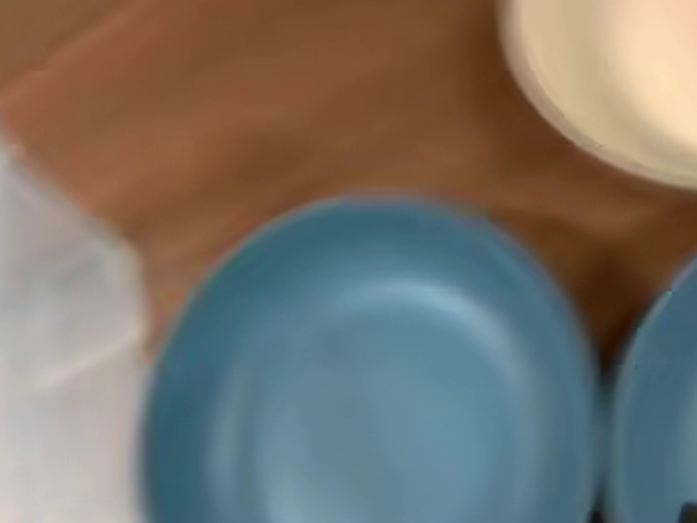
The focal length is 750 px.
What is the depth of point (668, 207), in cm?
32.5
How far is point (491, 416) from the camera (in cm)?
32.4
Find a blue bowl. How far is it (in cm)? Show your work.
Pixel: (374, 432)
Edges: (143, 438), (597, 438)
Apparent size = 597 − 143 = 454 px
Real size ≈ 19.6 cm
Depth = focal length × real size / apparent size = 750 × 19.6 / 454 = 32.4 cm
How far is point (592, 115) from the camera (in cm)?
33.2
